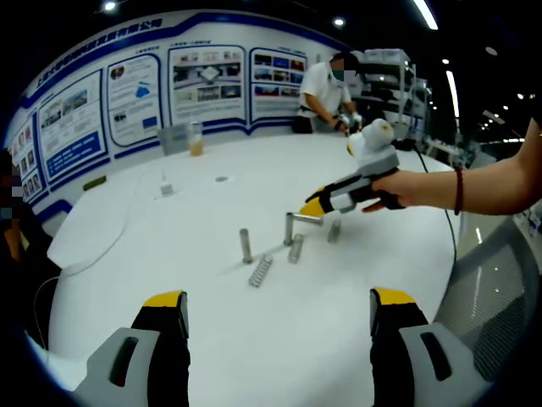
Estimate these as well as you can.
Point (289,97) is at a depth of 89.8 inches.
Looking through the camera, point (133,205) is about 15.9 inches away.
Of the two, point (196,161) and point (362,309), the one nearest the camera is point (362,309).
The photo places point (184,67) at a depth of 54.0 inches.
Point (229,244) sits 11.4 inches from the camera.
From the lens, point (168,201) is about 16.5 inches away.
